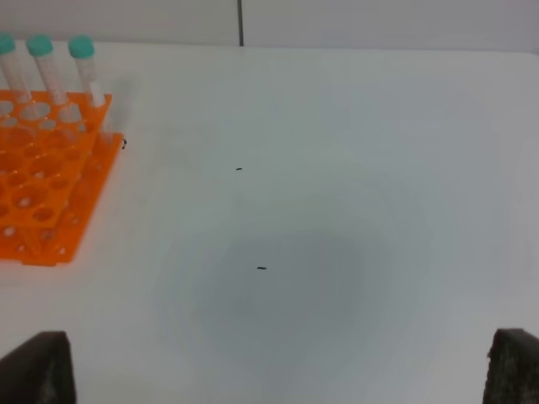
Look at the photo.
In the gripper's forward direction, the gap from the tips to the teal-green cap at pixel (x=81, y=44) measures 16in.
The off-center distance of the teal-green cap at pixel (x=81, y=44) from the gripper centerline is 6in to the left.
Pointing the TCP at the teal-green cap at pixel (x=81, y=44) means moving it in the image up.
